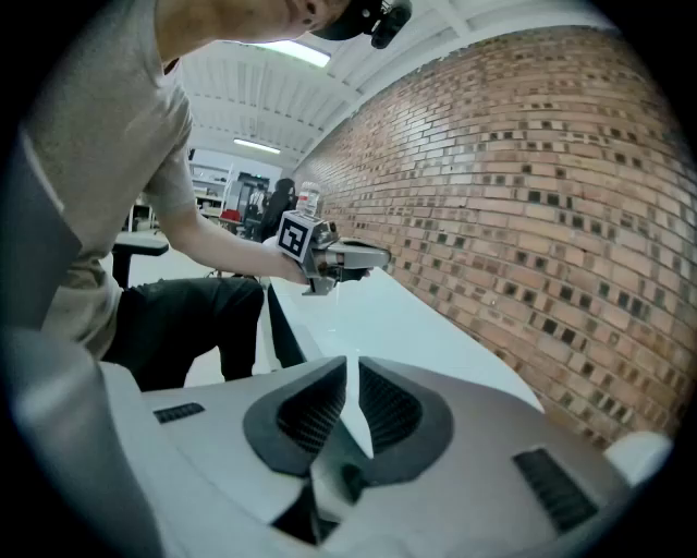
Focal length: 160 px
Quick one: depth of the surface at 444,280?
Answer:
68.8 centimetres
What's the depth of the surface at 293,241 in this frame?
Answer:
25.6 centimetres
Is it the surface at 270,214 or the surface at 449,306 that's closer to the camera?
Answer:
the surface at 449,306
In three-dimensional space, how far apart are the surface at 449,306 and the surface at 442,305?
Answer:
3.2 centimetres
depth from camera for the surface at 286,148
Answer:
376.4 centimetres
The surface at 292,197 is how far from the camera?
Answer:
155.2 centimetres
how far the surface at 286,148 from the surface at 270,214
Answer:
396.7 centimetres
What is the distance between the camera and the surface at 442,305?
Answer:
68.5 centimetres
